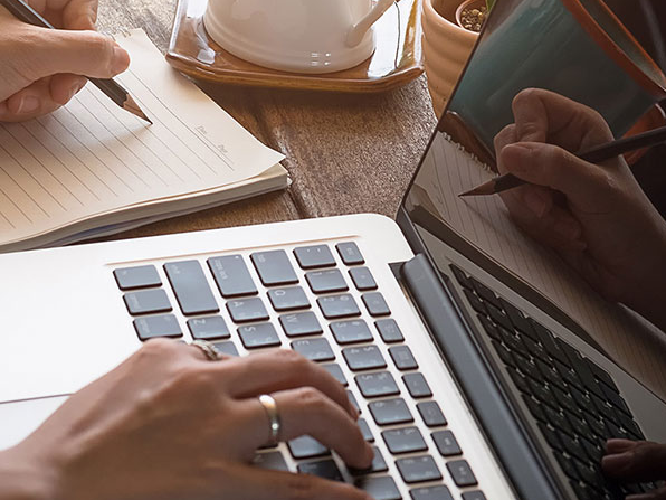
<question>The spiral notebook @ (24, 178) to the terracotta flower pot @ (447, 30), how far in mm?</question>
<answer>186mm.</answer>
